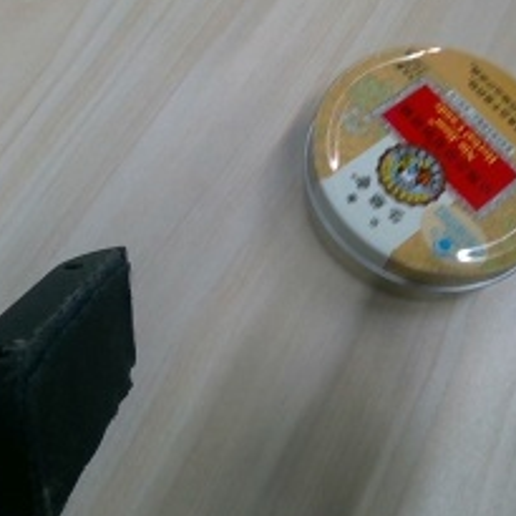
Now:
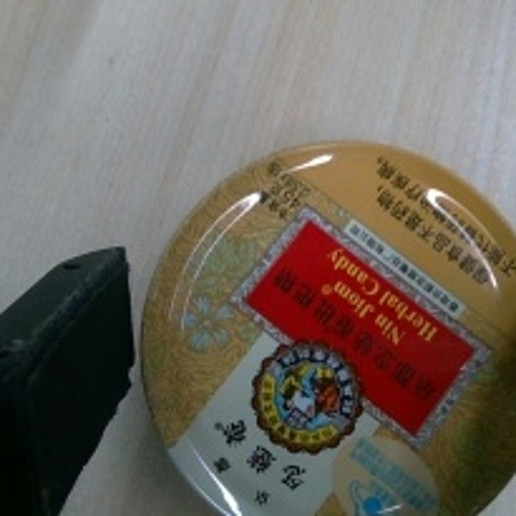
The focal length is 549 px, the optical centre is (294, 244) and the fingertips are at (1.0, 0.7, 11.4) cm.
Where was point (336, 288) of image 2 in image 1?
[437, 122]
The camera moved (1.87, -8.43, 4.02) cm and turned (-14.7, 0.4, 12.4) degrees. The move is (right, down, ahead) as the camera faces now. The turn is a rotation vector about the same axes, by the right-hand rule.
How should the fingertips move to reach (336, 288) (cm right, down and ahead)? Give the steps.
In image 1: (437, 122)
Lens distortion: small
With the camera's turn undone = (437, 122) rotated by (14.7, -0.4, -12.4) degrees = (399, -69)
Disparity in y = -69 - 288 = -357 px
Pixels from centre = -69 - 244 = -313 px
Depth = (focal length · move down - pixels from centre · move ahead) / disparity = (549 · (-8.43) - (-313) · 4.02) / (-357) = (-4628.07 - (-1258.26)) / (-357) = -3369.81 / (-357) = 9.4 cm
Right of the camera = (x - centre x) · depth / focal length = (336 - 294) · 9.4 / 549 = 0.7 cm
Down from the camera = (y - centre y) · depth / focal length = (288 - 244) · 9.4 / 549 = 0.8 cm
Offset = (right, down, depth) - fingertips = (0.7, 0.8, 9.4) - (1.0, 0.7, 11.4) = (-0.3, 0.1, -2.0) cm
Between the fingers? yes
